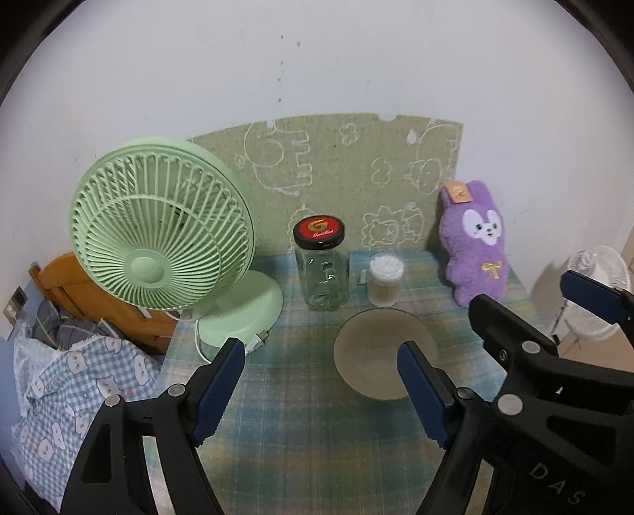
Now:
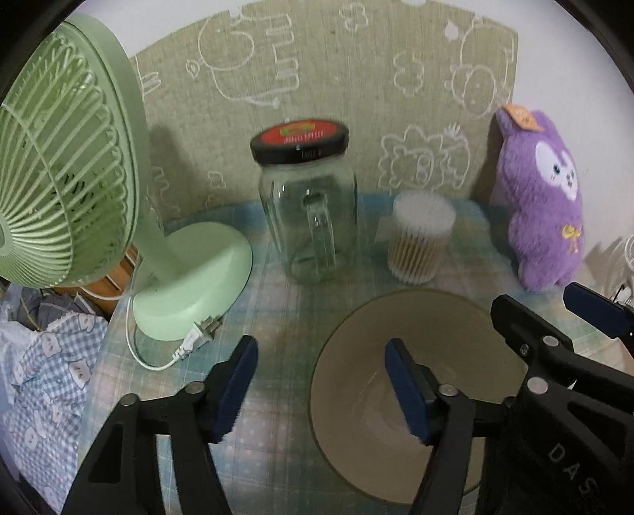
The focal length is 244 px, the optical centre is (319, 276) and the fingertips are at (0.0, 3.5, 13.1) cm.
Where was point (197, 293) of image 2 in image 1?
[252, 316]
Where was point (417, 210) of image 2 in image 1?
[384, 265]
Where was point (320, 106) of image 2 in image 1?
[325, 196]
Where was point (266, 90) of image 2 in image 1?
[290, 184]
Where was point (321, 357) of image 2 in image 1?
[334, 347]
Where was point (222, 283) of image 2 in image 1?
[267, 310]
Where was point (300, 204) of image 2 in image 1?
[321, 268]
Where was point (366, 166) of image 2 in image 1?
[353, 233]
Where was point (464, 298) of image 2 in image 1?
[414, 315]
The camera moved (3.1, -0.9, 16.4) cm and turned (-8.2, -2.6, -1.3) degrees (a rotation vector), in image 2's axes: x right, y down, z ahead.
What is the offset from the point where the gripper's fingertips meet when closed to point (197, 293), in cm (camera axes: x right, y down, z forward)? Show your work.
In image 1: (252, 316)
Lens distortion: too large to triangulate
Estimated depth ≈ 22.3 cm
Right of the camera ≈ -12.3 cm
Down from the camera ≈ 1.7 cm
From the fingertips = (right, down, depth) − fingertips = (-12.3, 1.7, 22.3) − (0.0, 3.5, 13.1) = (-12.3, -1.8, 9.2) cm
Between the fingers? no
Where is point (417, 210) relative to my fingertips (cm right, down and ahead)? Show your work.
In image 1: (384, 265)
Lens distortion: too large to triangulate
Estimated depth ≈ 18.5 cm
Right of the camera ≈ 8.0 cm
Down from the camera ≈ -5.5 cm
From the fingertips = (right, down, depth) − fingertips = (8.0, -5.5, 18.5) − (0.0, 3.5, 13.1) = (8.0, -9.0, 5.4) cm
Between the fingers? no
